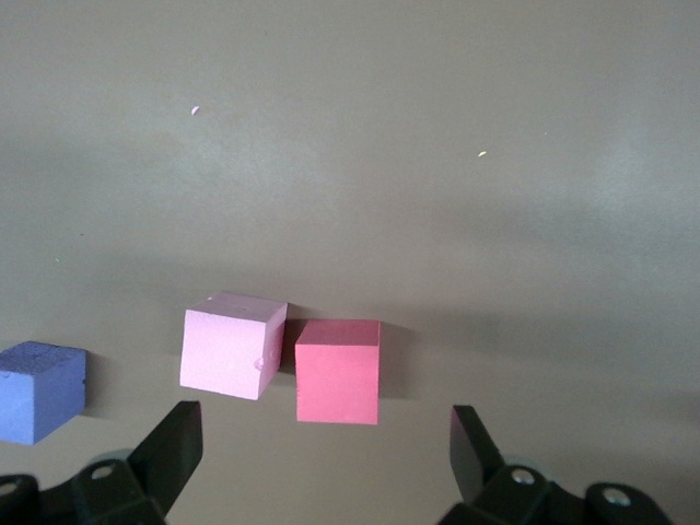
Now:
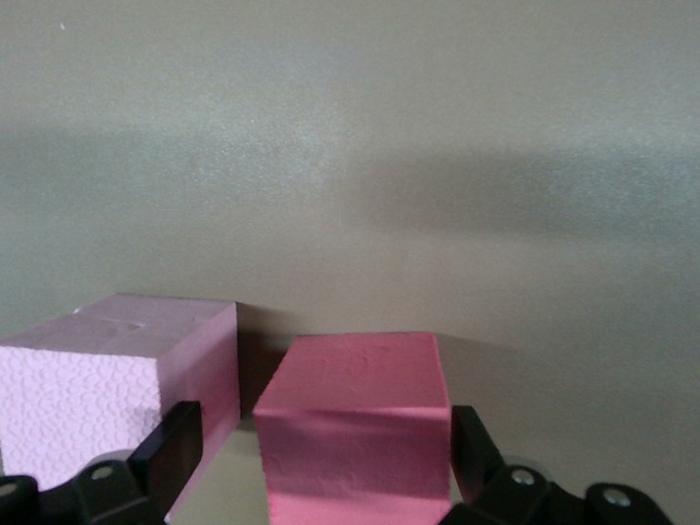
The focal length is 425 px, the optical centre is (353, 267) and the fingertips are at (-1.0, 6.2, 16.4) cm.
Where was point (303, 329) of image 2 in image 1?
[318, 318]
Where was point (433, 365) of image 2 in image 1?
[376, 332]
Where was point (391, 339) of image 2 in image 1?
[357, 322]
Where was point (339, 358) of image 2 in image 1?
[332, 328]
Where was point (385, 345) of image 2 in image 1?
[354, 324]
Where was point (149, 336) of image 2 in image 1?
[255, 314]
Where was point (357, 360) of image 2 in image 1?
[340, 329]
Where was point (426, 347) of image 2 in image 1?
[374, 326]
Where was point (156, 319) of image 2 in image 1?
[253, 306]
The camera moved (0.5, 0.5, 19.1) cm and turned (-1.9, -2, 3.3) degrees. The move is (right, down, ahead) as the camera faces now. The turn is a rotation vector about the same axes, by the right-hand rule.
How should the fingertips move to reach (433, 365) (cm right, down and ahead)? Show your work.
Match in image 1: (376, 332)
Lens distortion: small
Without the rotation = (376, 332) rotated by (1.9, 2, -3.3) degrees = (394, 316)
Disparity in y = 316 - 365 = -49 px
Pixels from centre = 316 - 267 = 49 px
Depth = (focal length × move down - pixels from centre × move ahead) / disparity = (425 × 0.5 - 49 × 19.1) / (-49) = (212.5 - 935.9) / (-49) = -723.4 / (-49) = 14.8 cm
Right of the camera = (x - centre x) × depth / focal length = (433 - 353) × 14.8 / 425 = 2.8 cm
Down from the camera = (y - centre y) × depth / focal length = (365 - 267) × 14.8 / 425 = 3.4 cm
Offset = (right, down, depth) - fingertips = (2.8, 3.4, 14.8) - (-1.0, 6.2, 16.4) = (3.8, -2.8, -1.6) cm
Between the fingers? no
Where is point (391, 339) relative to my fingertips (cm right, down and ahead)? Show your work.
Match in image 1: (357, 322)
Lens distortion: small
Without the rotation = (357, 322) rotated by (1.9, 2, -3.3) degrees = (375, 307)
Disparity in y = 307 - 339 = -32 px
Pixels from centre = 307 - 267 = 40 px
Depth = (focal length × move down - pixels from centre × move ahead) / disparity = (425 × 0.5 - 40 × 19.1) / (-32) = (212.5 - 764) / (-32) = -551.5 / (-32) = 17.2 cm
Right of the camera = (x - centre x) × depth / focal length = (391 - 353) × 17.2 / 425 = 1.5 cm
Down from the camera = (y - centre y) × depth / focal length = (339 - 267) × 17.2 / 425 = 2.9 cm
Offset = (right, down, depth) - fingertips = (1.5, 2.9, 17.2) - (-1.0, 6.2, 16.4) = (2.5, -3.3, 0.8) cm
Between the fingers? no
